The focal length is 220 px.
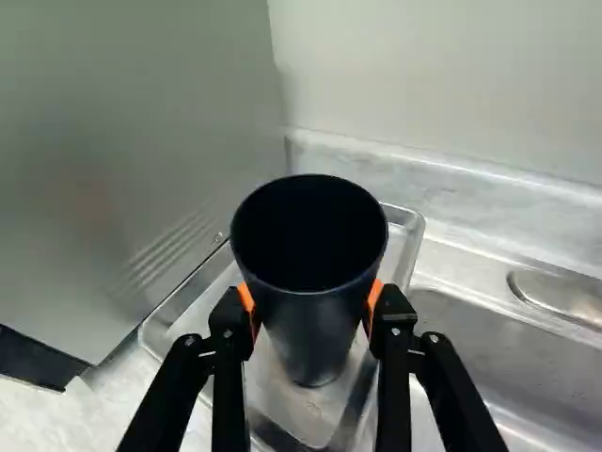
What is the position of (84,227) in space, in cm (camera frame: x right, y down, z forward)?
(-16.8, -0.6, 16.3)

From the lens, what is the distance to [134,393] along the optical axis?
0.700ft

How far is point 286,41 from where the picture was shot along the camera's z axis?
0.317 metres

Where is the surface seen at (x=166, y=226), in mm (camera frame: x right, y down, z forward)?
(-143, -9, 223)

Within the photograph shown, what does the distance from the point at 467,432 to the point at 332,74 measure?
0.385 m

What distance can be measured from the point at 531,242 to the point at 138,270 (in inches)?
18.96

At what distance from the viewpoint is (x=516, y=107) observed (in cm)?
24.9

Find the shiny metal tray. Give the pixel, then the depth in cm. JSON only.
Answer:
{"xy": [193, 299], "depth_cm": 27.4}

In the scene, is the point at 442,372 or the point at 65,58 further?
the point at 65,58

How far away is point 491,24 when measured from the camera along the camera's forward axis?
0.216 m

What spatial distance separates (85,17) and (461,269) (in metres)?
0.417

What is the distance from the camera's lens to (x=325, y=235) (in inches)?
6.32

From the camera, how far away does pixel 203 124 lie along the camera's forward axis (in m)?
0.220

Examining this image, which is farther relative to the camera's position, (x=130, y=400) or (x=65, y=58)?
(x=130, y=400)

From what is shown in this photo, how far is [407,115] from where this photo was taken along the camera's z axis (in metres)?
0.308

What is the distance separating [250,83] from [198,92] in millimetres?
74

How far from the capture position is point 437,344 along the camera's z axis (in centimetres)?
11.4

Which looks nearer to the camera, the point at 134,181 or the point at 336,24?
the point at 134,181

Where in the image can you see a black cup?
[315,325]
